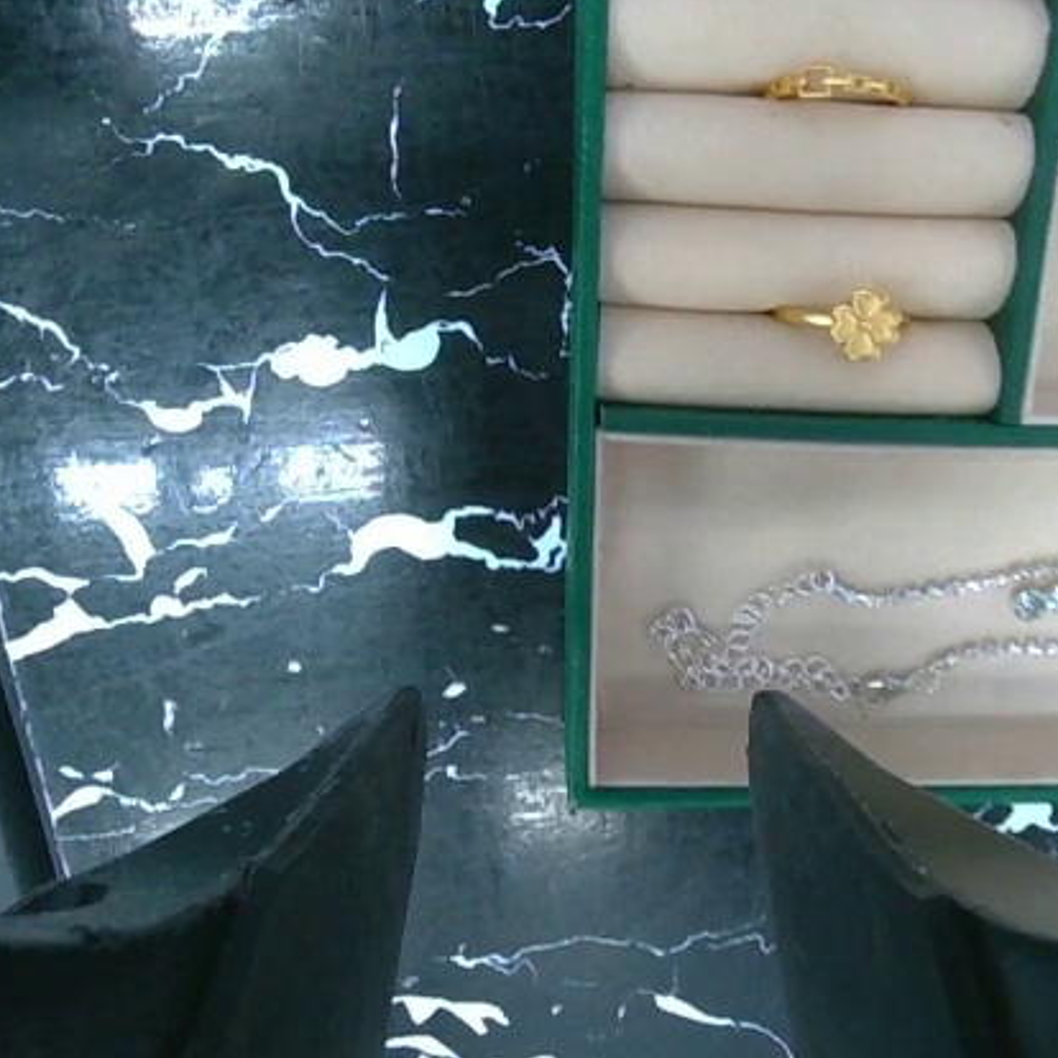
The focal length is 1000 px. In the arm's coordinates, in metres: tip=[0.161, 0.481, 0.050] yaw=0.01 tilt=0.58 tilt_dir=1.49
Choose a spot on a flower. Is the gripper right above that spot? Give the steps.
Flower: at (867, 325)
Where the gripper would land: (578, 665)
Offset right in the picture ~ 0.043 m
Offset up in the picture ~ 0.055 m
Picture right, in the arm's axes = (cos(yaw), sin(yaw)) = (cos(0.01), sin(0.01)) = (1.000, 0.010)
Picture up, in the arm's axes = (-sin(yaw), cos(yaw)) = (-0.010, 1.000)
Move = offset right * picture right + offset up * picture up = 0.043 * (1.000, 0.010) + 0.055 * (-0.010, 1.000) = (0.042, 0.055) m
Goal = tip + move = (0.161, 0.481) + (0.042, 0.055) = (0.203, 0.536) m
Length of the move = sqrt(0.042**2 + 0.055**2) = 0.069 m
Lined up (within 0.02 m)? 0.069 >= 0.02, so no
